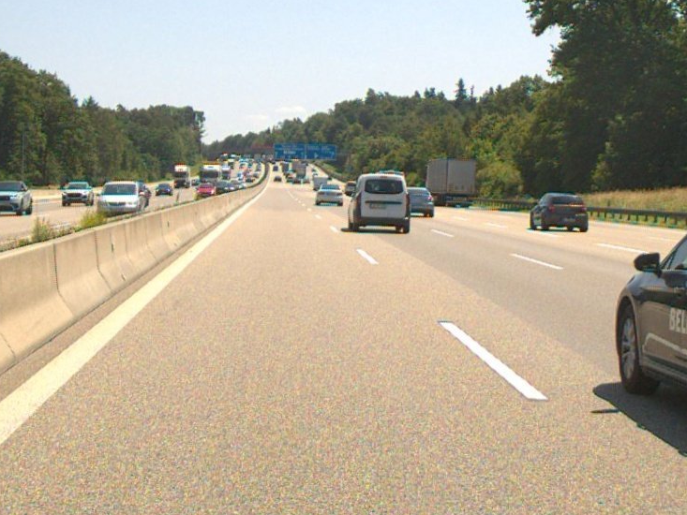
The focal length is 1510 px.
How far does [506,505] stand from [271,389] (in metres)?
4.02

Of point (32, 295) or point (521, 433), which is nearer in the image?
point (521, 433)

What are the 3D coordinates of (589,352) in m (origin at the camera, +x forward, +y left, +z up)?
(13.99, -2.26, -0.83)

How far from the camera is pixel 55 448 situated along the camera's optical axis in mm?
8472

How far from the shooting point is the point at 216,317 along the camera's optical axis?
16574mm

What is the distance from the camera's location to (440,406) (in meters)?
10.4

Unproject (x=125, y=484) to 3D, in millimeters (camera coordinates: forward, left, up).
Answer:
(7502, 1076, -1063)

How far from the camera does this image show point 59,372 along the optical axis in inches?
460

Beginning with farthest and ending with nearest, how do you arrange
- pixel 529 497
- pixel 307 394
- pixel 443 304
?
pixel 443 304 → pixel 307 394 → pixel 529 497

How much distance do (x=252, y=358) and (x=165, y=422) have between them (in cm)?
345

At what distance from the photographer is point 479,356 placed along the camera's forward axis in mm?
13481

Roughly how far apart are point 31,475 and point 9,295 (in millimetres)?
5248

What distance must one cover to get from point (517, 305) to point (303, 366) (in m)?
7.09

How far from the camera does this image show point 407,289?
21.4m

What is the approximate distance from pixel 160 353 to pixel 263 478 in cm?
556

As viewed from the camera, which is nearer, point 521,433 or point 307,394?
point 521,433

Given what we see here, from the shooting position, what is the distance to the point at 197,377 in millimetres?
11471

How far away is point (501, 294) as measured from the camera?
68.2 feet

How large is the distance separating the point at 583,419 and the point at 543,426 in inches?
21.3

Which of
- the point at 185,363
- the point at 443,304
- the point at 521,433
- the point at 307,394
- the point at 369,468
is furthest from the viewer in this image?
the point at 443,304

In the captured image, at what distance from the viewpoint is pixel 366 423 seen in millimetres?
9678

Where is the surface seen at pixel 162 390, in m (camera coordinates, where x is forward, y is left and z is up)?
(10.78, 1.29, -0.90)
